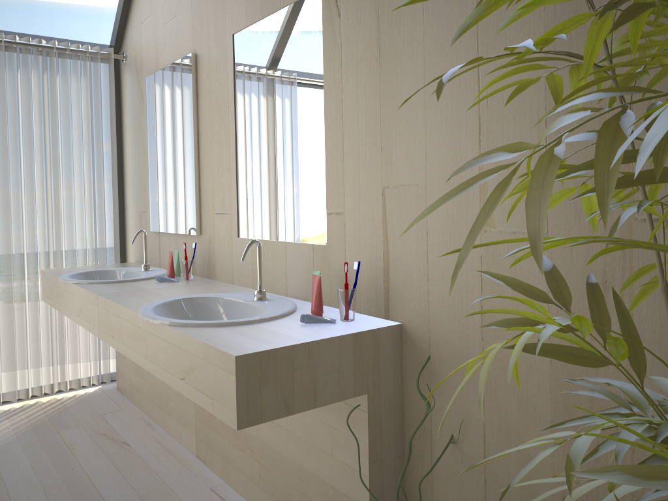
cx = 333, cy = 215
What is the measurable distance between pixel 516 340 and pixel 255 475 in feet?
5.78

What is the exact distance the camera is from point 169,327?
5.52 ft

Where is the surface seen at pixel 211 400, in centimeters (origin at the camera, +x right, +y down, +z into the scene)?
(-31, 47, 146)

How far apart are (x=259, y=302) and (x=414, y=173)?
75 cm

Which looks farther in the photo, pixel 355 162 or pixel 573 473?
pixel 355 162

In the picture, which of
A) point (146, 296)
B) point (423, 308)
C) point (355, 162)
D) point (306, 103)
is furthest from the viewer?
point (146, 296)

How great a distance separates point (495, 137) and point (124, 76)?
2928mm

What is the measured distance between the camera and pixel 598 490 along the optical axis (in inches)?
47.3

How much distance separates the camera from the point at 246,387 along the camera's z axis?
1365mm

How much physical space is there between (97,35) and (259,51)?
1208cm

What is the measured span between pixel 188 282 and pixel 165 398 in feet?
2.20

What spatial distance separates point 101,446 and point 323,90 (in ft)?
6.55

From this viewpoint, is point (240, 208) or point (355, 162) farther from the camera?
point (240, 208)

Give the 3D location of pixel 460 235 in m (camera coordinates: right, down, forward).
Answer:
(0.32, 0.05, 1.48)

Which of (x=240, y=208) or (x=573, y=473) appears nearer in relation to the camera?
(x=573, y=473)

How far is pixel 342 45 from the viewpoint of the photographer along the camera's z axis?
1.85 metres

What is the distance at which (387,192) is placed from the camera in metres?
1.70

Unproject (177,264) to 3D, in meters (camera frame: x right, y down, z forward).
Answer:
(-0.77, 0.24, 2.83)

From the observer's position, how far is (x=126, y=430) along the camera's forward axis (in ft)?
9.52

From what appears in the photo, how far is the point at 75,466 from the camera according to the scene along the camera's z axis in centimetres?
251

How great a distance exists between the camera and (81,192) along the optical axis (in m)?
3.48

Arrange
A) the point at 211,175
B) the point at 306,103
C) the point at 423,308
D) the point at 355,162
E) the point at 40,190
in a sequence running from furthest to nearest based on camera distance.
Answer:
the point at 40,190, the point at 211,175, the point at 306,103, the point at 355,162, the point at 423,308

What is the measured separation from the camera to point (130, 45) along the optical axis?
3.54m
